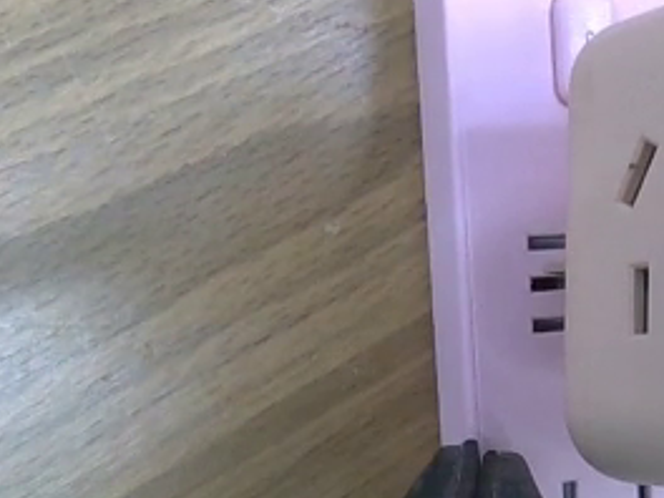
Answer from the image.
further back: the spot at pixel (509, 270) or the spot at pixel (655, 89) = spot at pixel (509, 270)
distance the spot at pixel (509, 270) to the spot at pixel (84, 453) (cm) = 7.5
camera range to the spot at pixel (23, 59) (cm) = 16.8
